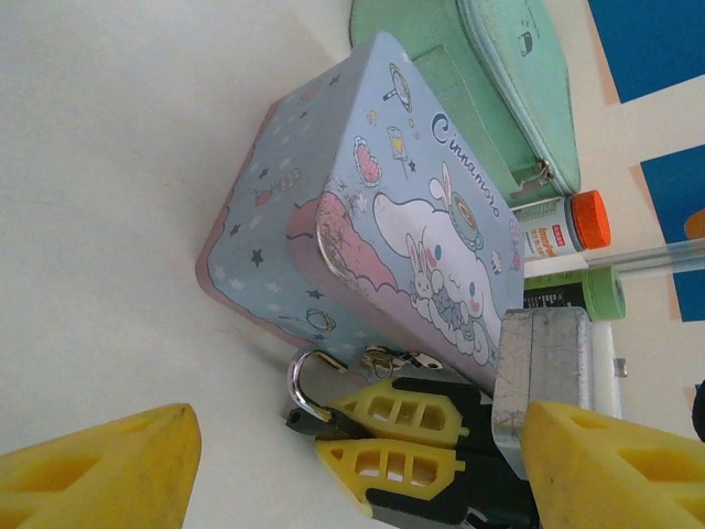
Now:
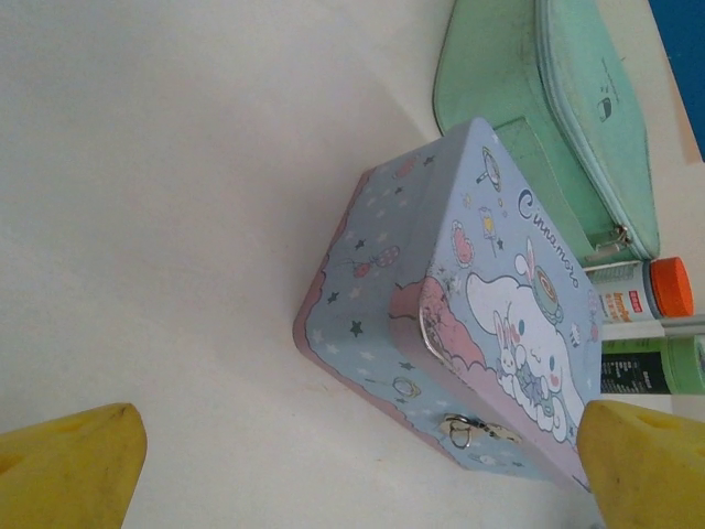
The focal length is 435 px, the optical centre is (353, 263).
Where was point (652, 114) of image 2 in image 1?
[573, 54]
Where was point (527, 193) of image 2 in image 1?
[441, 117]
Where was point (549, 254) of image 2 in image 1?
[467, 181]
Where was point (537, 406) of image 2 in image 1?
[456, 330]
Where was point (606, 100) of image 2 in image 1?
[527, 35]
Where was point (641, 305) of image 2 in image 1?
[564, 239]
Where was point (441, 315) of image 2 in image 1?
[343, 234]
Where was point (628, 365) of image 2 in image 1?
[553, 297]
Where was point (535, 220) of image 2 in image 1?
[452, 146]
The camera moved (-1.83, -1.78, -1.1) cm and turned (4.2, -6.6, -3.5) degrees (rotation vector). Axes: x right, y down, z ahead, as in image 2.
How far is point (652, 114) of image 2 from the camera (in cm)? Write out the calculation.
Same point in image 1: (573, 54)
Lens distortion: small
Without the rotation = (573, 54) rotated by (-4.2, 6.6, 3.5) degrees = (644, 95)
Shift in y = 95 - 114 = -19 px
Pixels from centre = 95 - 263 = -168 px
Depth = (focal length × move down - pixels from centre × move ahead) / shift = (435 × (-1.78) - (-168) × (-1.1)) / (-19) = (-774.3 - 184.8) / (-19) = -959.1 / (-19) = 50.5 cm
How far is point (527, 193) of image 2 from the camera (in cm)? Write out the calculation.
Same point in image 1: (441, 117)
Lens distortion: small
Without the rotation = (441, 117) rotated by (-4.2, 6.6, 3.5) degrees = (500, 155)
Shift in y = 155 - 193 = -38 px
Pixels from centre = 155 - 263 = -108 px
Depth = (focal length × move down - pixels from centre × move ahead) / shift = (435 × (-1.78) - (-108) × (-1.1)) / (-38) = (-774.3 - 118.8) / (-38) = -893.1 / (-38) = 23.5 cm
